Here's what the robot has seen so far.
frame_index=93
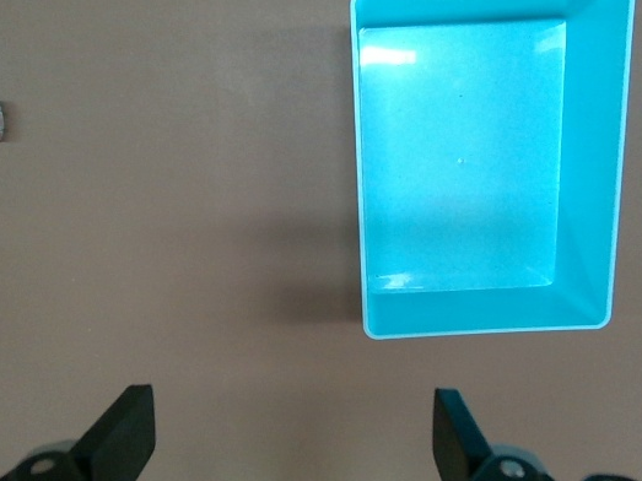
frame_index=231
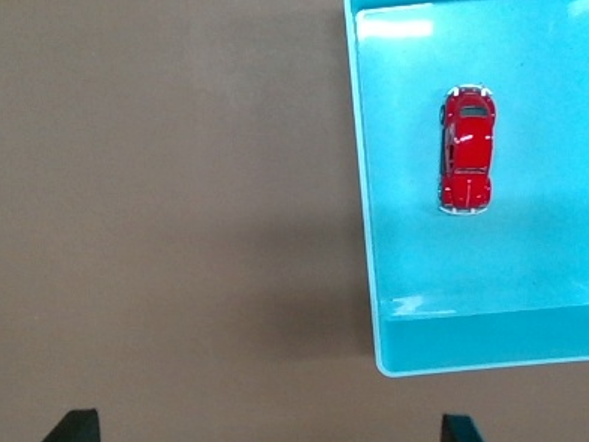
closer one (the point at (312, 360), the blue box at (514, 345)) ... blue box at (514, 345)
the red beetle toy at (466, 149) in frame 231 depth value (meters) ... 0.50
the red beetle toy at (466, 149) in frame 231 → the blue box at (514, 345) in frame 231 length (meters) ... 0.17
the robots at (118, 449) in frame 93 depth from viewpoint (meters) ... 0.13
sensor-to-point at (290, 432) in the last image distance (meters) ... 0.60
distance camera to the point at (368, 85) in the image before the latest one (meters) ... 0.51
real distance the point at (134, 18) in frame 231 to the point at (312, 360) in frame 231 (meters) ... 0.37
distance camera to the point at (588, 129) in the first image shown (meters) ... 0.46
